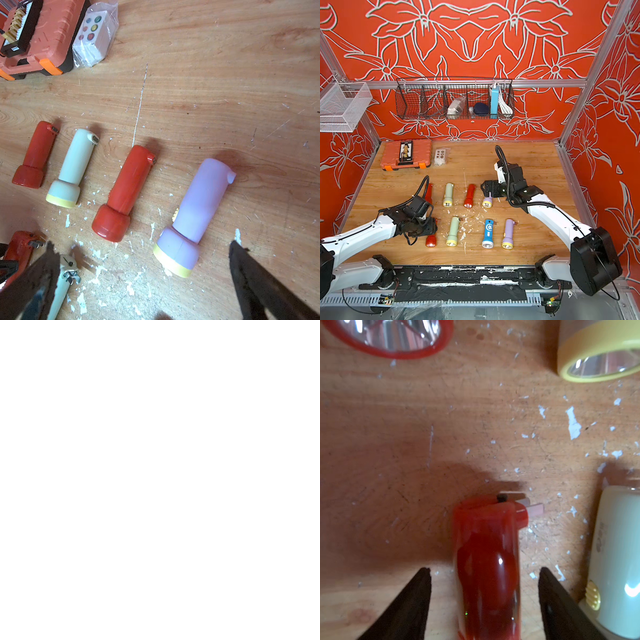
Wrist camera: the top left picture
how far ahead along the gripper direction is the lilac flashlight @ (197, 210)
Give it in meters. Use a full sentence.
The forward offset of the lilac flashlight @ (197, 210) from the gripper's fingertips along the gripper's axis is 0.089 m.
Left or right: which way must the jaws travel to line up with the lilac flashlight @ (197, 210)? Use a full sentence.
To bring the tool in line with the lilac flashlight @ (197, 210), nudge it right.
